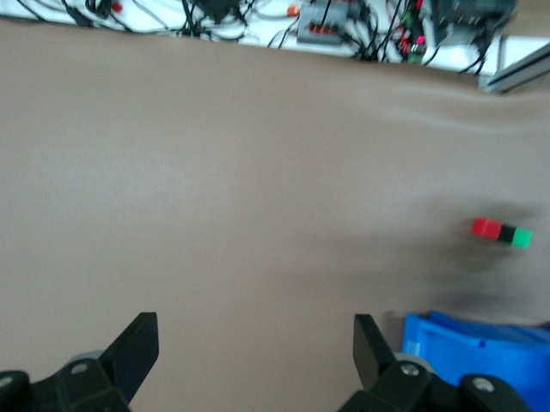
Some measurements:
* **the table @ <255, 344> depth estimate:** 0.67 meters
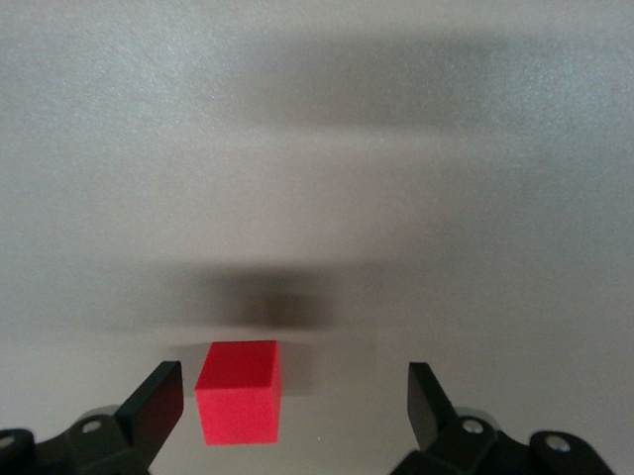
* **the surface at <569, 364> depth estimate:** 0.20 meters
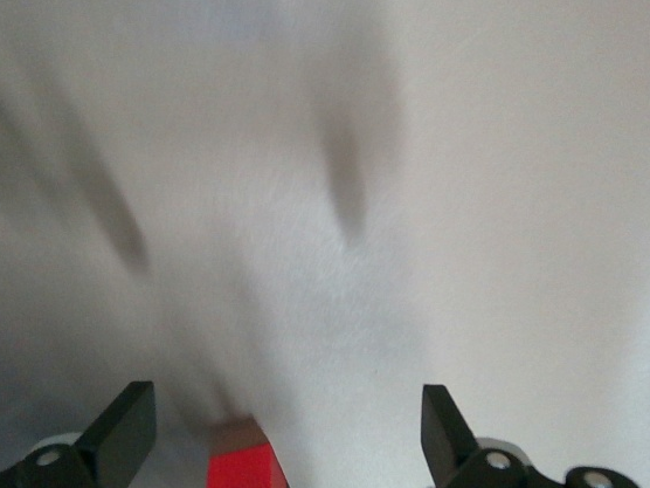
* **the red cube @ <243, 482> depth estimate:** 0.22 meters
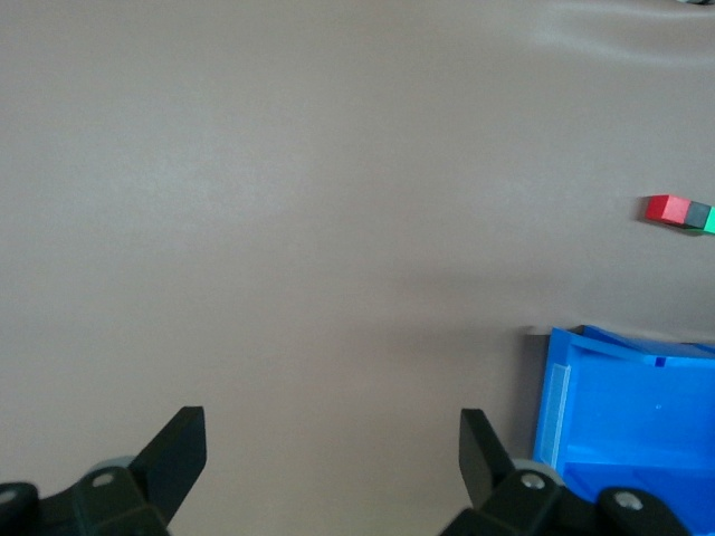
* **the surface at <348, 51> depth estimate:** 0.60 meters
